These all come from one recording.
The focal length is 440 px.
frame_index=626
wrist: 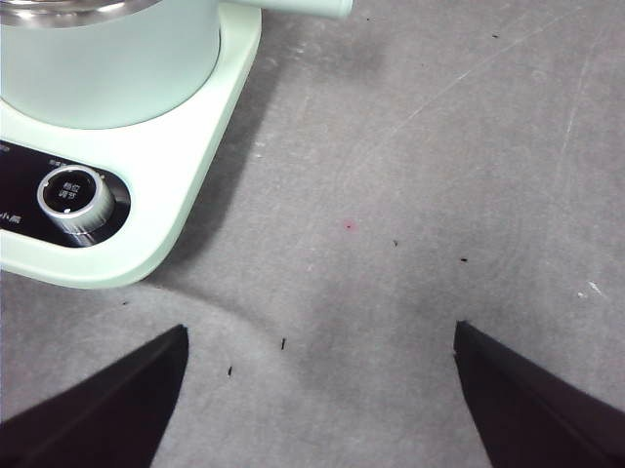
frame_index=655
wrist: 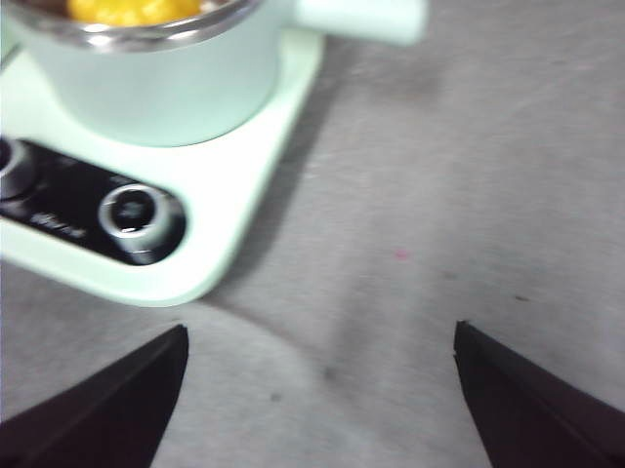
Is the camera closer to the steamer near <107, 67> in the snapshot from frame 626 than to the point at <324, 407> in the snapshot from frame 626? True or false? true
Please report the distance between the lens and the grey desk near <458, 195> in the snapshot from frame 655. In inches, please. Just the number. 13.7
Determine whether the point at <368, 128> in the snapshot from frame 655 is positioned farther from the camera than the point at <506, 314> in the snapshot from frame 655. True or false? true
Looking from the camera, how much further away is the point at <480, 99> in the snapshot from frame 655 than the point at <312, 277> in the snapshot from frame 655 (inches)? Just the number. 3.2
